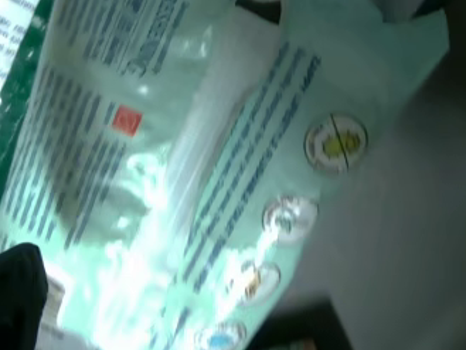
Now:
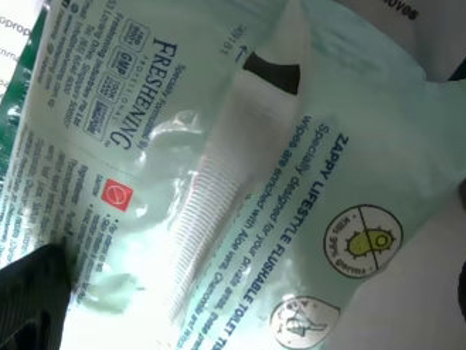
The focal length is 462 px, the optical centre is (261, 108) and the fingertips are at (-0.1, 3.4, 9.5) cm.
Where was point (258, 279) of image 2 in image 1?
[252, 182]
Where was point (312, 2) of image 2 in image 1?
out of view
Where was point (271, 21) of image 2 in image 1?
out of view
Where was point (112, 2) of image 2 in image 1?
out of view
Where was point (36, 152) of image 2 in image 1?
[56, 86]
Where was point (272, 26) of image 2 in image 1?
out of view
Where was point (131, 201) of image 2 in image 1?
[139, 125]
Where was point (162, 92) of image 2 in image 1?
[170, 26]
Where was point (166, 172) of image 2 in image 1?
[172, 96]
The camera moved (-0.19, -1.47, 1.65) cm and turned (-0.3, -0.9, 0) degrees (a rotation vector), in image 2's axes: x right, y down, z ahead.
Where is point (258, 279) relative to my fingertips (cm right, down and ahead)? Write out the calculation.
Same point in image 1: (252, 182)
Lens distortion: small
Without the rotation = (252, 182) rotated by (0.3, 0.9, 0) degrees = (259, 180)
Parallax in y = 180 - 279 = -99 px
Pixels from centre = 180 - 108 = 72 px
Depth = (focal length · move down - pixels from centre · move ahead) / parallax = (462 · (-1.47) - 72 · 1.65) / (-99) = (-679.14 - 118.8) / (-99) = -797.94 / (-99) = 8.1 cm
Right of the camera = (x - centre x) · depth / focal length = (258 - 261) · 8.1 / 462 = -0.1 cm
Down from the camera = (y - centre y) · depth / focal length = (279 - 108) · 8.1 / 462 = 3.0 cm
From the fingertips = (right, down, depth) - fingertips = (-0.1, 3.0, 8.1) - (-0.1, 3.4, 9.5) = (0.0, -0.4, -1.4) cm
Between the fingers? yes
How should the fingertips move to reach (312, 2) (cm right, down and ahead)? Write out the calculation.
Same point in image 1: out of view, so can't triangulate
Estimated depth ≈ 7.8 cm
Right of the camera = (x - centre x) · depth / focal length = (312 - 261) · 7.8 / 462 = 0.9 cm
Down from the camera = (y - centre y) · depth / focal length = (2 - 108) · 7.8 / 462 = -1.8 cm
From the fingertips = (right, down, depth) - fingertips = (0.9, -1.8, 7.8) - (-0.1, 3.4, 9.5) = (1.0, -5.2, -1.7) cm
Between the fingers? no
